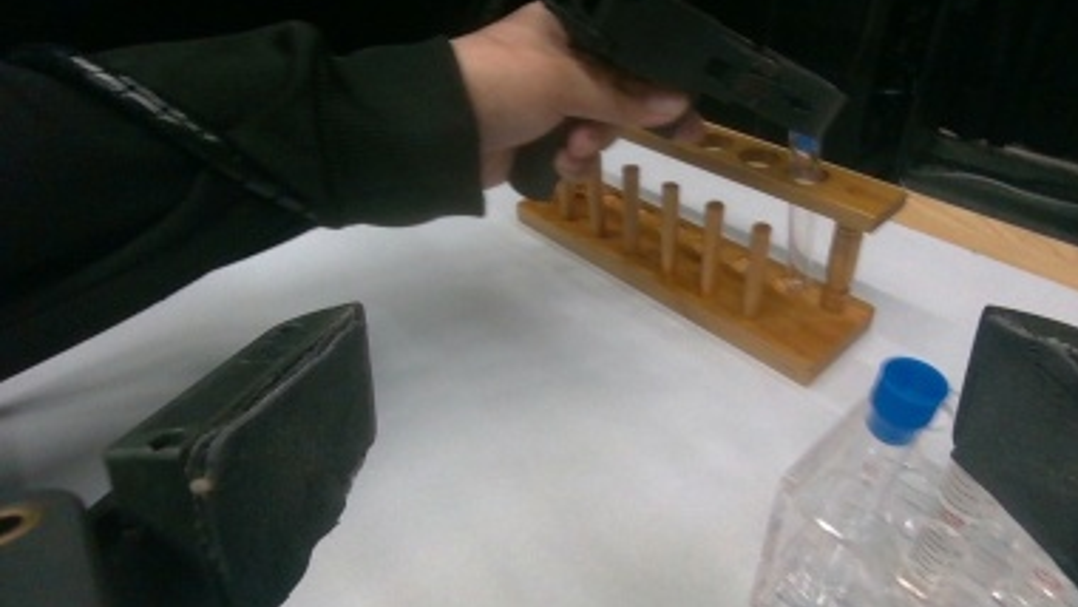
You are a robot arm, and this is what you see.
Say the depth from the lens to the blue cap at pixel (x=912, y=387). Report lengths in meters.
0.151 m.
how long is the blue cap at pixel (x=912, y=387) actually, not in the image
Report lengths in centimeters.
Roughly 2.2 cm.
